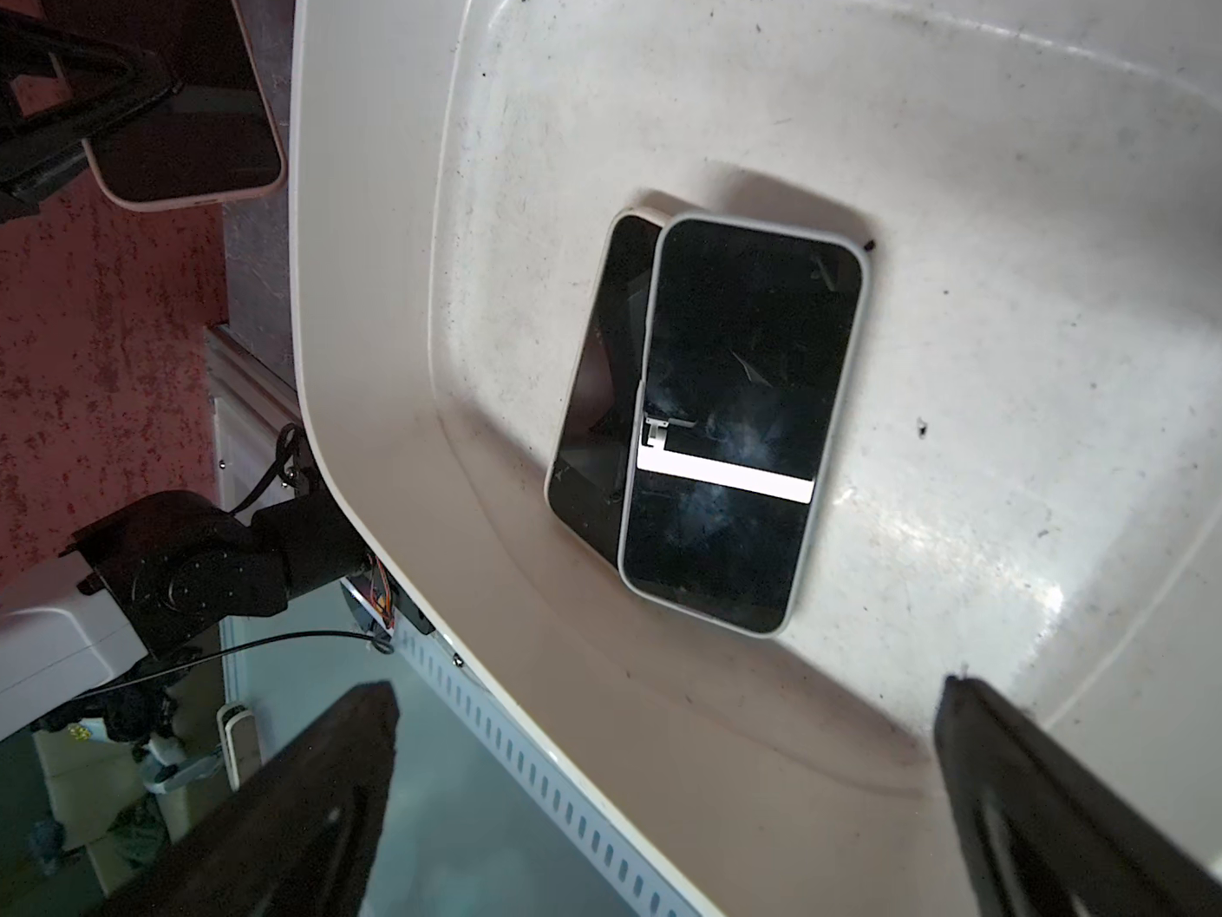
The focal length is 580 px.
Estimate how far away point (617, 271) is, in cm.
24.6
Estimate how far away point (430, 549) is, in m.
0.280
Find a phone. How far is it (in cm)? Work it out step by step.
Pixel: (758, 290)
Opposite edges: (697, 615), (770, 223)
Size in pixels = √((770 − 697)² + (615 − 223)²) = 399 px
Physical size ≈ 14.9 cm
Depth = focal length × physical size / size in pixels = 580 × 14.9 / 399 = 21.7 cm
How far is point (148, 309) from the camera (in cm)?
56.0
